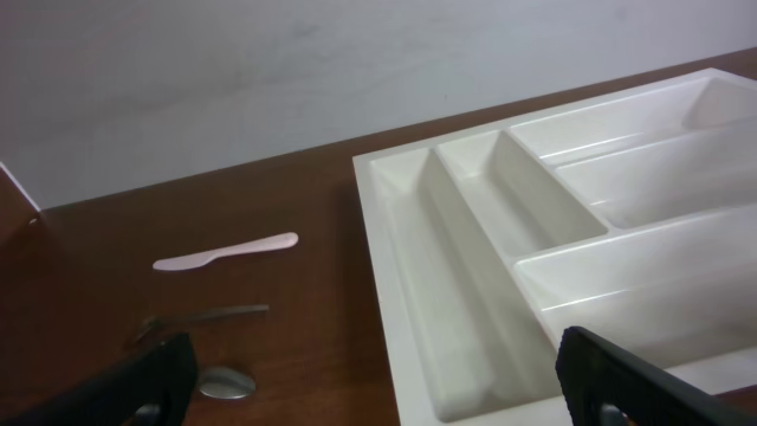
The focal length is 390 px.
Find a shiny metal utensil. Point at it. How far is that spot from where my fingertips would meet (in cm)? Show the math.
Where the fingertips would meet: pixel (375, 349), depth ≈ 9.5 cm
Shiny metal utensil: pixel (225, 383), depth ≈ 28.0 cm
Ahead = object depth − fingertip depth = 28.0 − 9.5 = 18.5 cm
Right of the fingertips ≈ -11.2 cm
Down from the fingertips ≈ 9.1 cm
Distance = √(ahead² + right² + down²) = √(18.5² + (-11.2)² + 9.1²) = 23.5 cm
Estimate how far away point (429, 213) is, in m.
0.41
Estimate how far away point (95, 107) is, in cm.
54.9
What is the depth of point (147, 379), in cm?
7.6
